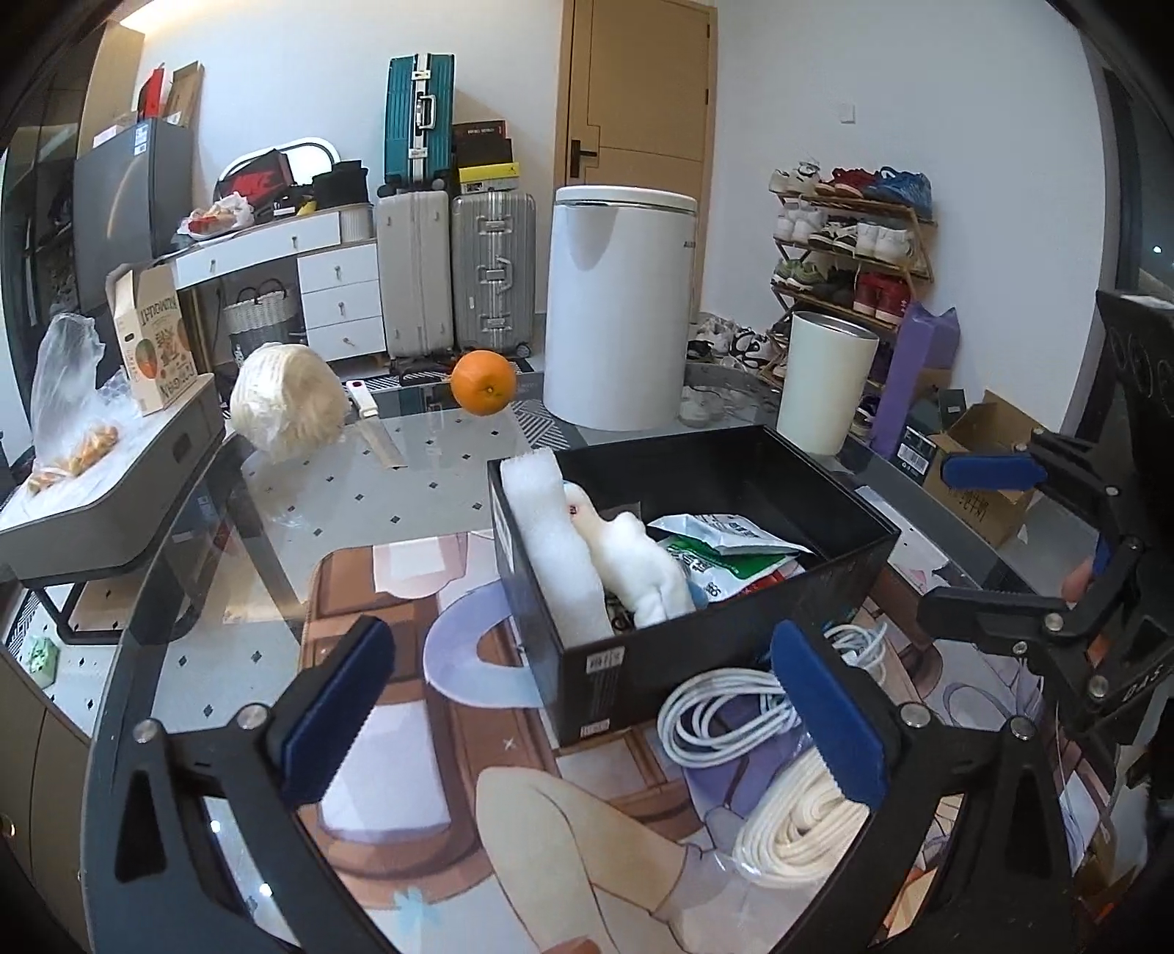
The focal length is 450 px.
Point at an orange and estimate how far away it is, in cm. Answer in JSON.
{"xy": [483, 382], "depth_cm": 39.9}
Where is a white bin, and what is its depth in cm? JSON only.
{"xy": [621, 243], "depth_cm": 32.9}
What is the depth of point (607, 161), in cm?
192.5
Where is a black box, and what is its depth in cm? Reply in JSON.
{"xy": [613, 684], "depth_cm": 14.8}
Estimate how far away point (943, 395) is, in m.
1.076
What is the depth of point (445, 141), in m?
1.338
